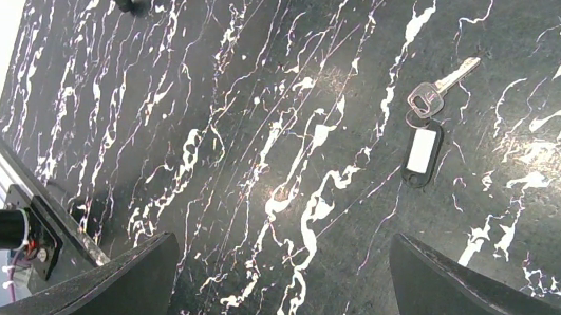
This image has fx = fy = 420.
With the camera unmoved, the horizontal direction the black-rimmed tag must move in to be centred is left.
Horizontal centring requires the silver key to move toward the left.
